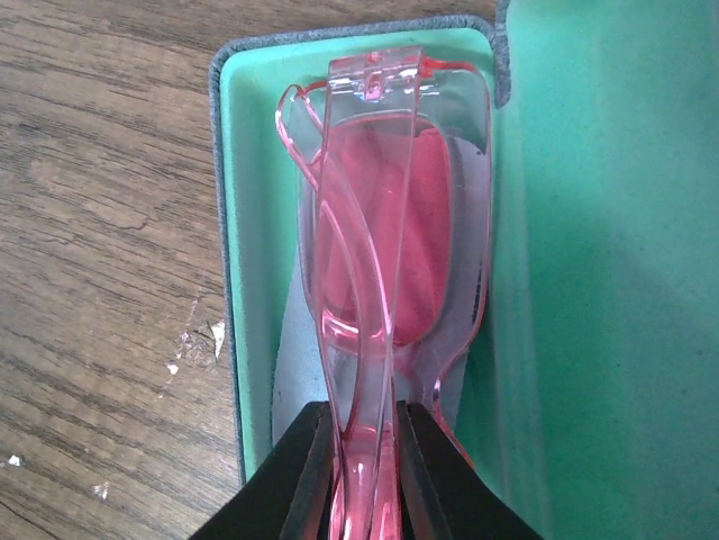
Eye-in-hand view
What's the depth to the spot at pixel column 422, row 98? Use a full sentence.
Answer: Looking through the camera, the spot at pixel column 422, row 98 is about 9.6cm away.
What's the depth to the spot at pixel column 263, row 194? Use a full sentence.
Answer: Looking through the camera, the spot at pixel column 263, row 194 is about 12.1cm away.
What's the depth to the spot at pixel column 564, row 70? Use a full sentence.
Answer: Looking through the camera, the spot at pixel column 564, row 70 is about 10.8cm away.
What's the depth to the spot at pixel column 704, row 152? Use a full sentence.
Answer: Looking through the camera, the spot at pixel column 704, row 152 is about 10.2cm away.
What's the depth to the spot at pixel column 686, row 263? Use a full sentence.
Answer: Looking through the camera, the spot at pixel column 686, row 263 is about 10.3cm away.
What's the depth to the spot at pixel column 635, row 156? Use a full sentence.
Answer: Looking through the camera, the spot at pixel column 635, row 156 is about 10.5cm away.
